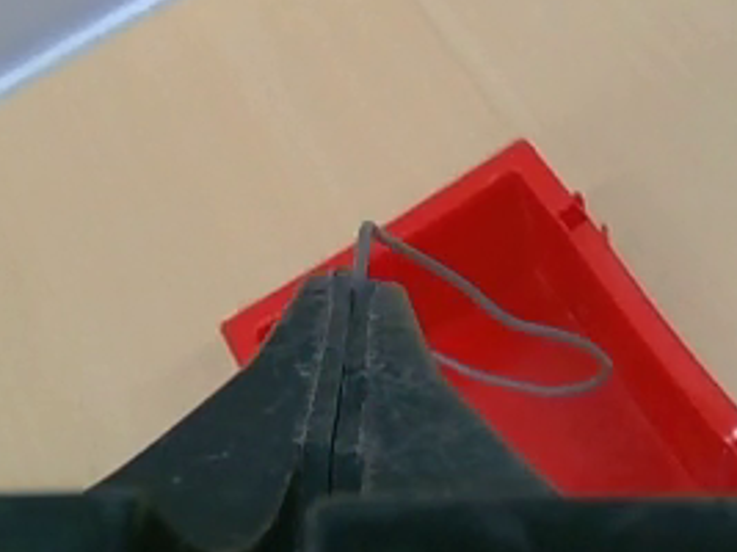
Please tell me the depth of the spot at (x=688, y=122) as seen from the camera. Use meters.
~0.432 meters.

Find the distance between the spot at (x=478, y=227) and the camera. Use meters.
~0.367 meters.

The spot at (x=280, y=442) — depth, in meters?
~0.089 meters.

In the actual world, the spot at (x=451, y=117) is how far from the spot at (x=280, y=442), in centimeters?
~38.0 centimeters.

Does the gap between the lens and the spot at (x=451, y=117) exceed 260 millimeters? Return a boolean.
True

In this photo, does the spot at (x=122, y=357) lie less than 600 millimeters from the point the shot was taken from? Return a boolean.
True

